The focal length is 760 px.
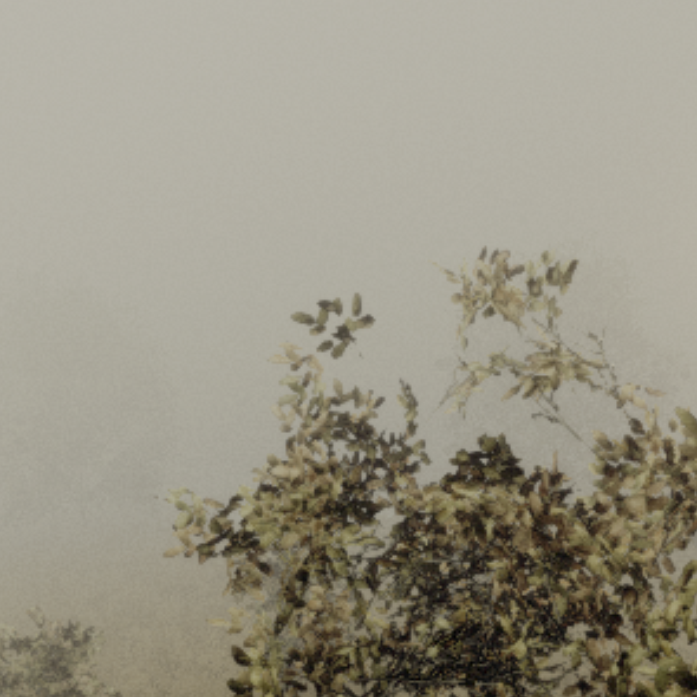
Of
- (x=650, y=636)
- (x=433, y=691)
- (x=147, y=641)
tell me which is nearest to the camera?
(x=650, y=636)

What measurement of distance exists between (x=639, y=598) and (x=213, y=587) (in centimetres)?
2503

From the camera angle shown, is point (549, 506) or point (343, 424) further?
point (343, 424)

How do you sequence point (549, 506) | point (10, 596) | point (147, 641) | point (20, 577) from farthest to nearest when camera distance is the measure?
point (20, 577) → point (10, 596) → point (147, 641) → point (549, 506)

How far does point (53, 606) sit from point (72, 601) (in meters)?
1.04

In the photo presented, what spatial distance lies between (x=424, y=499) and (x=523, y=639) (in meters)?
1.07

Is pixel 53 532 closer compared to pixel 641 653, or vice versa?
pixel 641 653

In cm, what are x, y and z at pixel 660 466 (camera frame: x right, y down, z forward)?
(195, 80, 549)

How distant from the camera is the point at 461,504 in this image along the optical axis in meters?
4.73

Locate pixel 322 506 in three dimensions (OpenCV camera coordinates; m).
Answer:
(-0.21, 1.04, 4.94)

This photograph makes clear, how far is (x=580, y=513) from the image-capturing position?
18.7ft

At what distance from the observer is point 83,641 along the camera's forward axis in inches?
498

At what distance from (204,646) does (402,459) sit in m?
15.4

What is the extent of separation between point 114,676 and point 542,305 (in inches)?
688

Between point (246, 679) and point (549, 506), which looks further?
point (549, 506)
